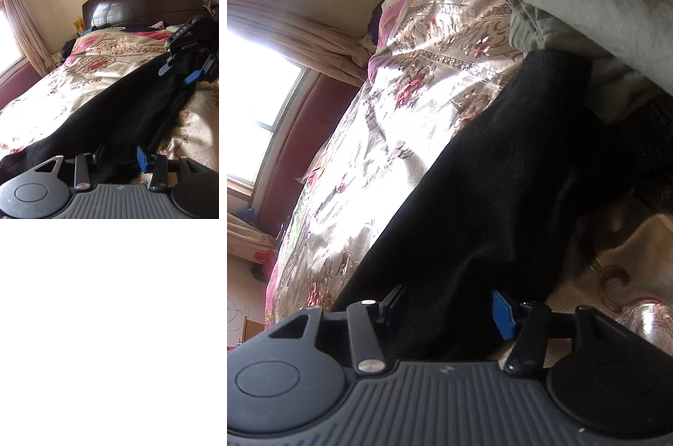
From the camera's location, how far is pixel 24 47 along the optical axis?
1549 mm

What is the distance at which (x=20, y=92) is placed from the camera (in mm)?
1679

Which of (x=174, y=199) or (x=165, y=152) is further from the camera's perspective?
(x=165, y=152)

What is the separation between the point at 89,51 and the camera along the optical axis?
0.766 meters

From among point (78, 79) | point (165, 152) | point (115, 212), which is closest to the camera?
point (115, 212)

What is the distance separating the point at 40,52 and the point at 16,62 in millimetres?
497

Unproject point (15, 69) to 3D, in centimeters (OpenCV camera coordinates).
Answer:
(-159.1, -69.3, 164.9)

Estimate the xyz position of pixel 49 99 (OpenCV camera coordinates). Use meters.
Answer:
(-0.266, -0.049, 0.526)

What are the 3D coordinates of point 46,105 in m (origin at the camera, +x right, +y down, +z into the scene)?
(-0.252, -0.017, 0.474)

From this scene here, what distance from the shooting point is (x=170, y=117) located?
17.6 centimetres

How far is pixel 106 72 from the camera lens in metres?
0.491

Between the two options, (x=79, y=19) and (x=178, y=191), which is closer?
(x=178, y=191)

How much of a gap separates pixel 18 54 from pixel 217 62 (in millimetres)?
2569

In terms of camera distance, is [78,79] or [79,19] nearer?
[78,79]

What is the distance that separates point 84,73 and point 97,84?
208 millimetres

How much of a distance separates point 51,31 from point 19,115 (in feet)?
6.121

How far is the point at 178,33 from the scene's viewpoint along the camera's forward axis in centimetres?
14.3

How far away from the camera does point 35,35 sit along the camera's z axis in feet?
5.216

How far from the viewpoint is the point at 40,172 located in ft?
0.215

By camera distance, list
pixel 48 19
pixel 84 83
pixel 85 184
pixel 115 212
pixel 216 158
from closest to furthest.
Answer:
pixel 115 212, pixel 85 184, pixel 216 158, pixel 84 83, pixel 48 19

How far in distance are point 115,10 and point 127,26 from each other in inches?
8.42

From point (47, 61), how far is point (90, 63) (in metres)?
1.607

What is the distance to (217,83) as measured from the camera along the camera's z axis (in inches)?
7.69
